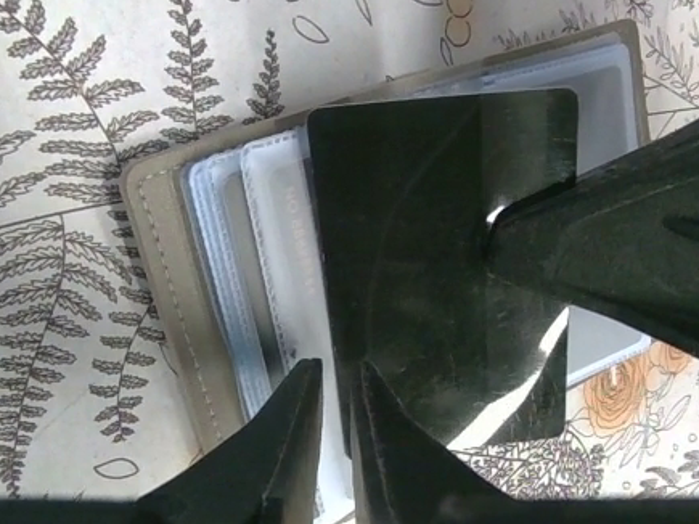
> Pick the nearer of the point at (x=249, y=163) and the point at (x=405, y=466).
The point at (x=405, y=466).
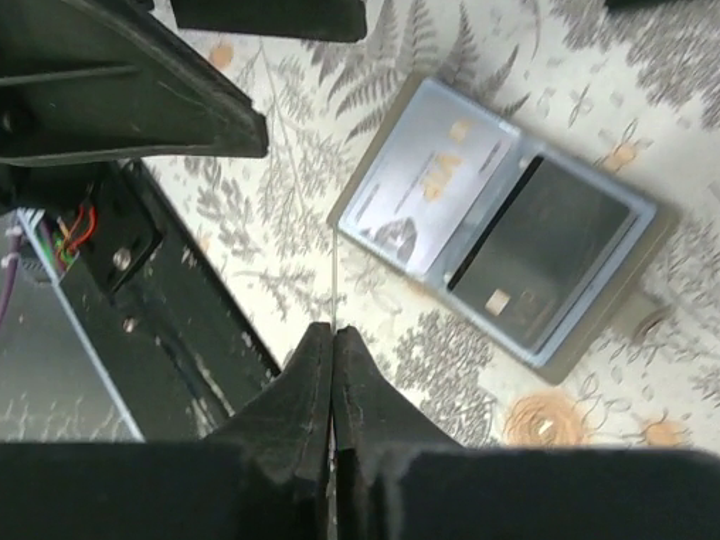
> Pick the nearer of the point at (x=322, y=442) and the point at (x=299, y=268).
The point at (x=322, y=442).
